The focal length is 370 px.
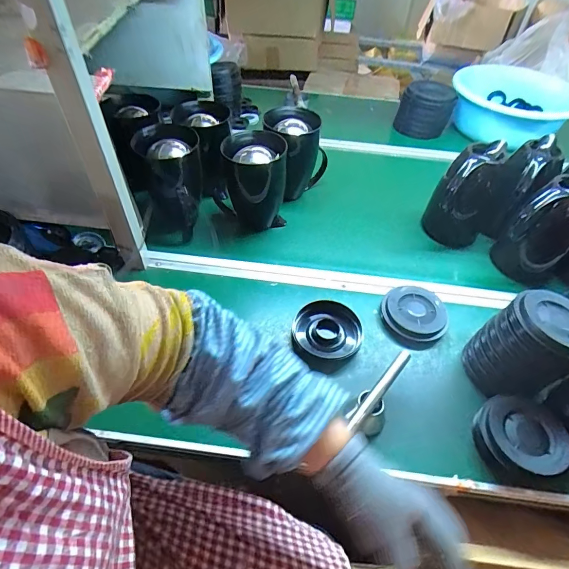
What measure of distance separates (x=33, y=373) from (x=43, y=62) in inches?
16.97

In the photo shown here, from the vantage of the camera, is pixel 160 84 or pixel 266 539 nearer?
pixel 266 539

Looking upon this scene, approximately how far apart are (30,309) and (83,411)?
9.4cm

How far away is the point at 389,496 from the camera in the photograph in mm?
316

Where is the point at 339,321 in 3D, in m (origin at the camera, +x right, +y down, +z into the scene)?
(0.101, 0.069, 0.682)

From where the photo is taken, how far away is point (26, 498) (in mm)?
204

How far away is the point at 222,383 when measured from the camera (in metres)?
0.34

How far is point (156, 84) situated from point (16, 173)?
501 mm

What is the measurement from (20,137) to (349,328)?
25.39 inches

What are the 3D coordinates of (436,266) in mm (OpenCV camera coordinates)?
(347, -40, 840)

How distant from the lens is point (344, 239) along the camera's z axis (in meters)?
0.84

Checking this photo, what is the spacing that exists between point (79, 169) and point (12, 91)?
0.13 meters

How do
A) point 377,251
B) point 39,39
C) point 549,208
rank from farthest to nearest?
point 377,251 → point 549,208 → point 39,39

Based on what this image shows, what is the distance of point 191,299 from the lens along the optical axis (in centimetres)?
37.0

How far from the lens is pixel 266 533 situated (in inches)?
15.51

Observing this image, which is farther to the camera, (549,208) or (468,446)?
(549,208)

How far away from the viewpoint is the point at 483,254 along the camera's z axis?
33.08 inches

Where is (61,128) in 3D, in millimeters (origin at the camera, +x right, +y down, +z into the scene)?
(-334, -234, 553)

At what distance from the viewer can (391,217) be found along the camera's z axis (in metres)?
0.92

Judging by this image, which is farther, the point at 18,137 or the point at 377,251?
the point at 377,251

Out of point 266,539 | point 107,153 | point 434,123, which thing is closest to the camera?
point 266,539

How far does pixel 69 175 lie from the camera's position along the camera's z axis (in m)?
0.64

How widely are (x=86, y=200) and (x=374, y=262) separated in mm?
581
